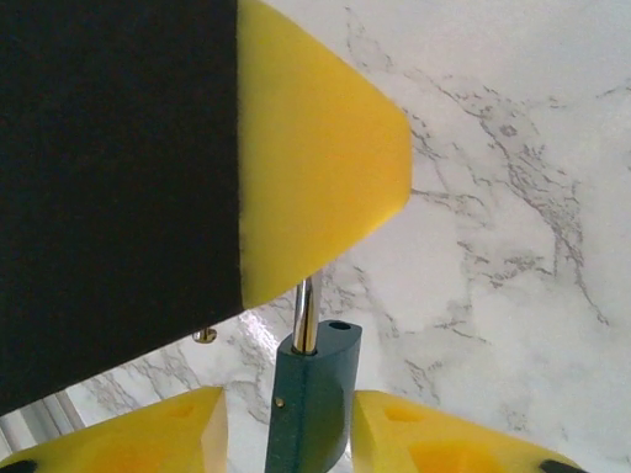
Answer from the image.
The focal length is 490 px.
depth to the point at (359, 28) - 20.2 centimetres
lens-to-lock at (311, 408) distance - 8.9 centimetres
the point at (445, 134) z-depth - 18.6 centimetres
the point at (472, 340) range from camera - 17.7 centimetres
